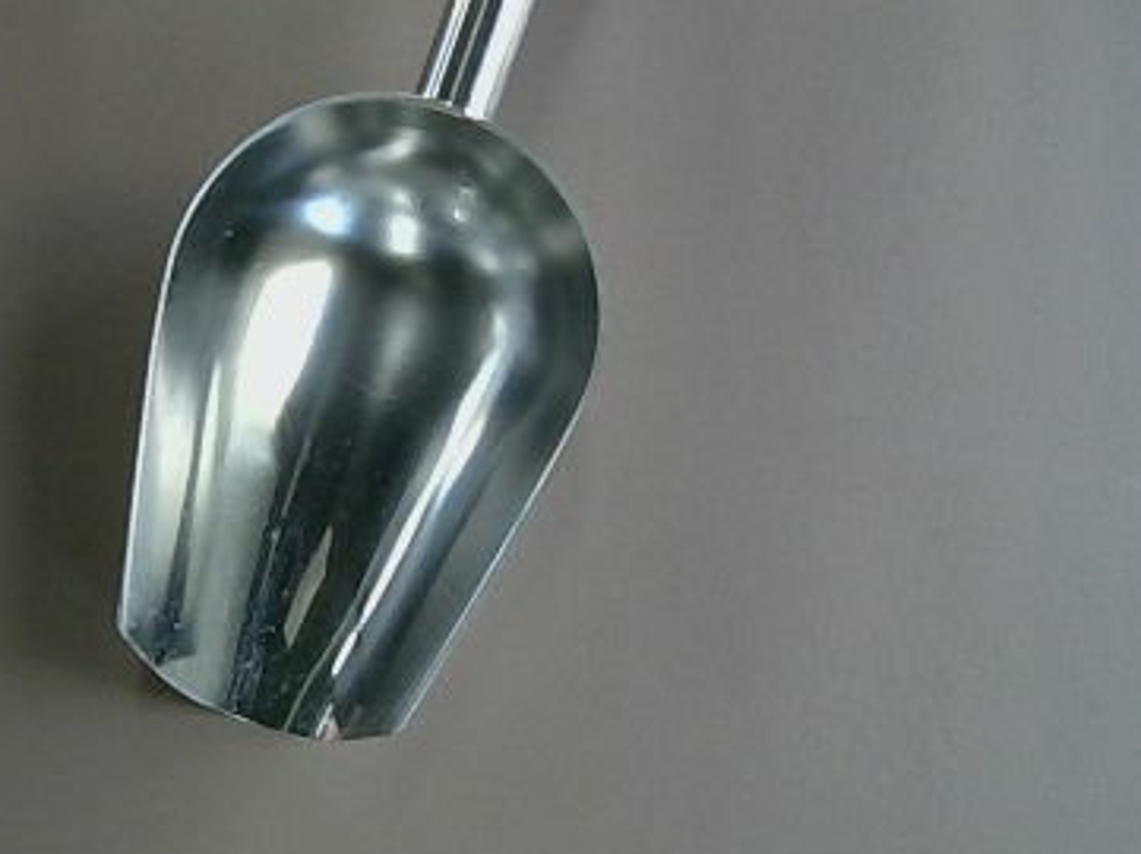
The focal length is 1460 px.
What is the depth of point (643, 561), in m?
0.351
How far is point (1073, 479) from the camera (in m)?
0.351
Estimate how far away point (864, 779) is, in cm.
34.5
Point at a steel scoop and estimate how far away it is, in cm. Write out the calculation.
Pixel: (380, 314)
Endpoints: (213, 176), (586, 247)
Size in the image = √((586 − 213)² + (247 − 176)²) = 380 px
Actual size ≈ 8.2 cm
Depth = focal length × actual size ÷ size in the image = 1460 × 8.2 ÷ 380 = 31.5 cm
